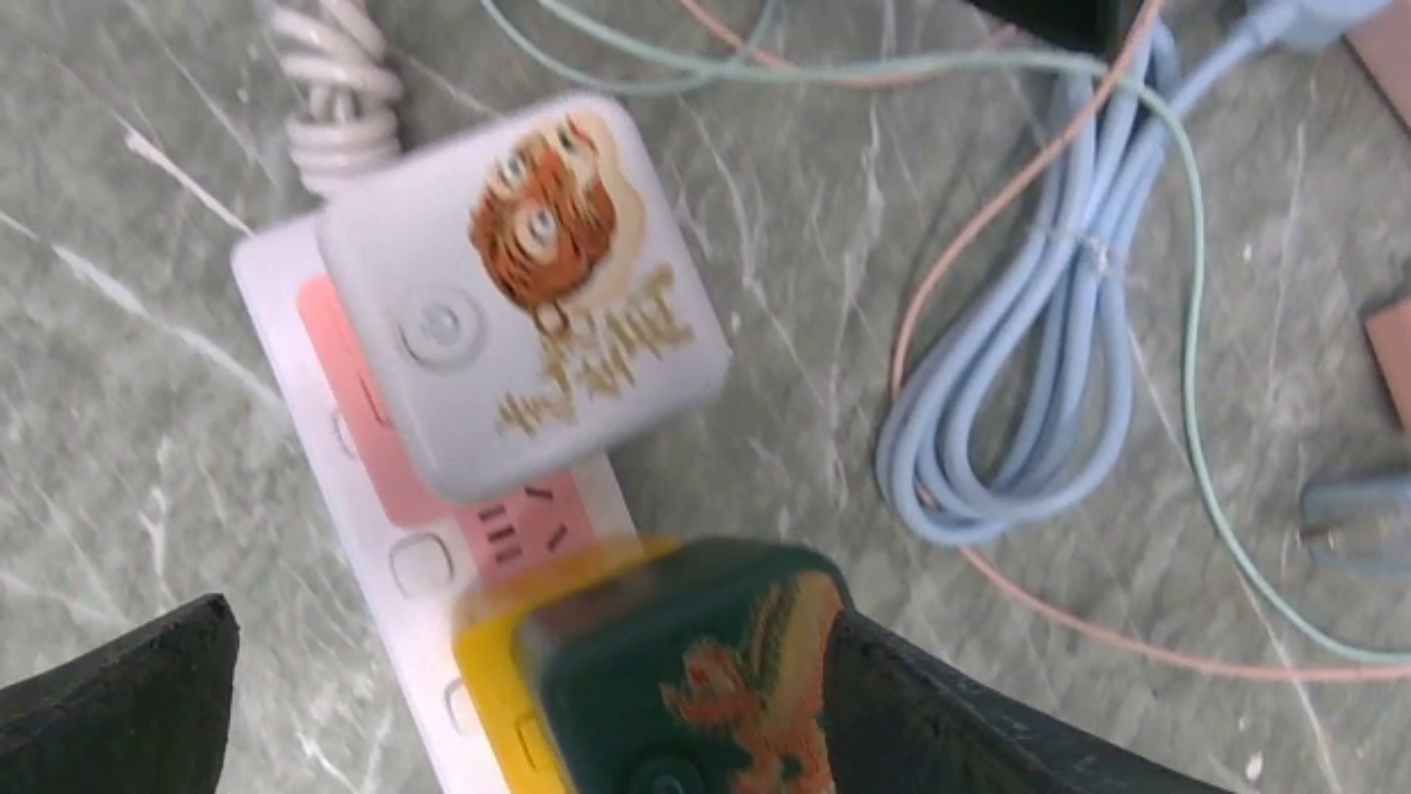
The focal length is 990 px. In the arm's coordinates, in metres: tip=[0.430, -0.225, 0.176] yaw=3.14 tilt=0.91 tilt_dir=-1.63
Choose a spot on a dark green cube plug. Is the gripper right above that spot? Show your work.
Dark green cube plug: pixel (675, 658)
Where the gripper would land: (517, 579)
Gap right in the image ≈ 0.025 m
Gap up in the image ≈ -0.007 m
Image right, in the arm's axes = (cos(yaw), sin(yaw)) = (cos(3.14), sin(3.14)) = (-1.000, 0.002)
Image up, in the arm's axes = (-sin(yaw), cos(yaw)) = (-0.002, -1.000)
Move = gap right · image right + gap up · image up = 0.025 · (-1.000, 0.002) + (-0.007) · (-0.002, -1.000) = (-0.025, 0.007) m
Target = tip + move = (0.430, -0.225) + (-0.025, 0.007) = (0.405, -0.218) m
Length of the move = √((-0.025)² + 0.007²) = 0.026 m
Lined up (within 0.02 m)? 0.026 ≥ 0.02, so no
